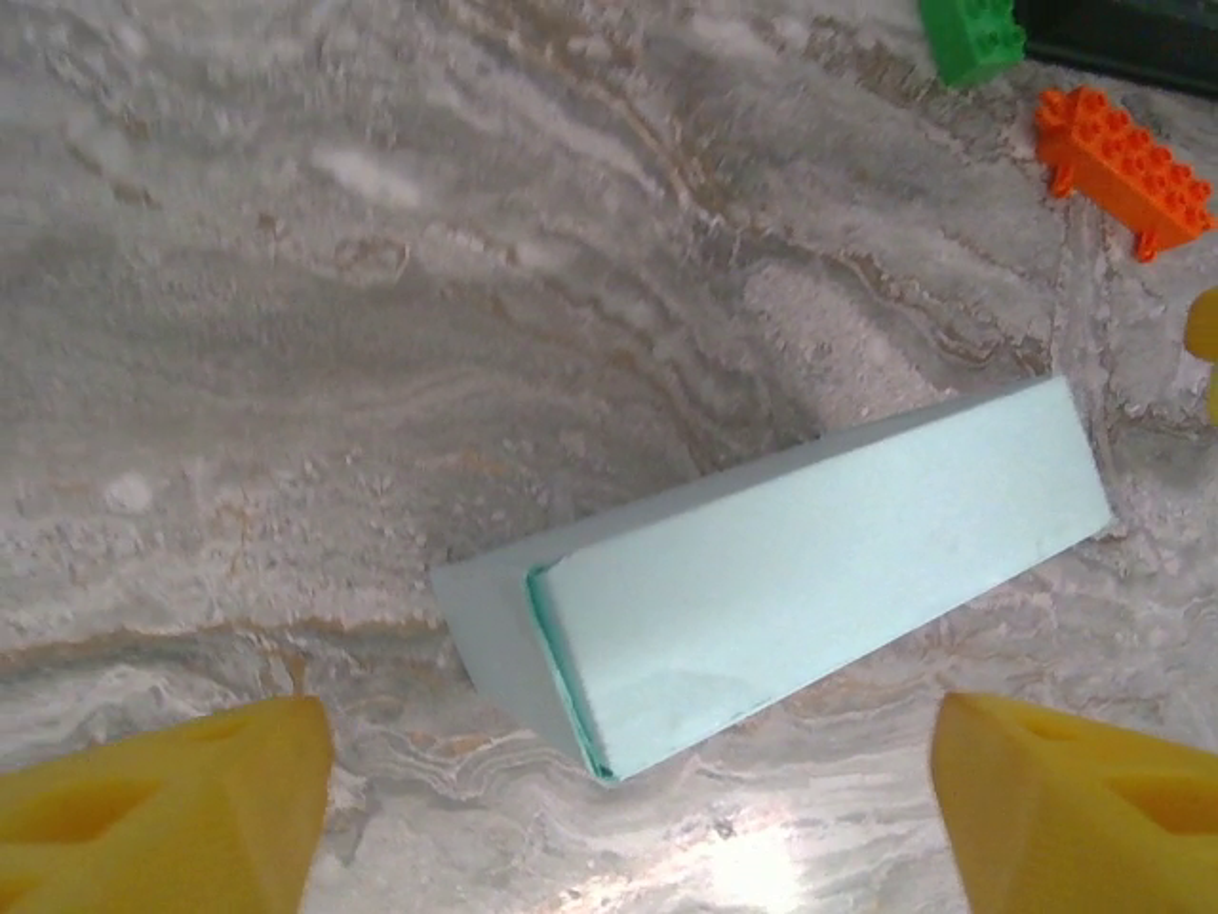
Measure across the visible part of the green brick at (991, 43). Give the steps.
Physical size ≈ 4.0 cm
Edges: (931, 43), (1024, 43)
Size in pixels = 1024 - 931 = 93 px
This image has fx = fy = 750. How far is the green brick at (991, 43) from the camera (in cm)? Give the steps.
Distance = focal length · physical size / size in pixels = 750 · 4.0 / 93 = 32.3 cm
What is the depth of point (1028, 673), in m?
0.315
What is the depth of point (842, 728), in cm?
27.5
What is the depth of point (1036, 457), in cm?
18.3
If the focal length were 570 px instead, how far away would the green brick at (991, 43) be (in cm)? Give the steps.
Distance = focal length · physical size / size in pixels = 570 · 4.0 / 93 = 24.5 cm
